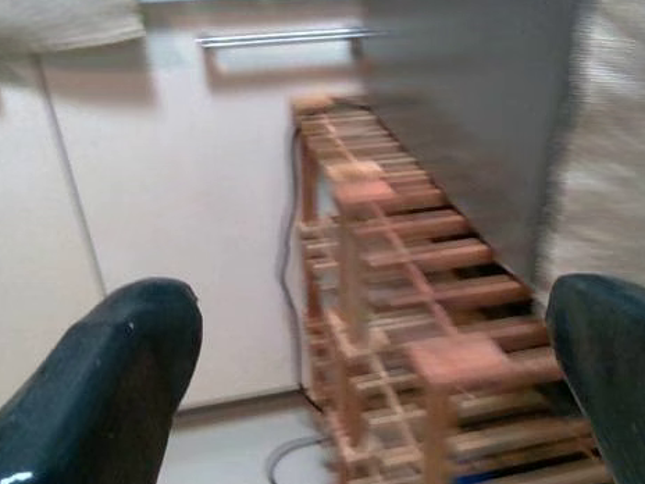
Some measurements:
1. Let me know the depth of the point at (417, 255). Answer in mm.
About 438mm.
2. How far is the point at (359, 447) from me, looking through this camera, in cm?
About 66.2cm.
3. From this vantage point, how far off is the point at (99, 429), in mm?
About 66mm.
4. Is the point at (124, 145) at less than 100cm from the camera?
Yes.
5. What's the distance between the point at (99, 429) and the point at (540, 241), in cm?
About 30.5cm.
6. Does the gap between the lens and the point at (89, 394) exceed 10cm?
No.
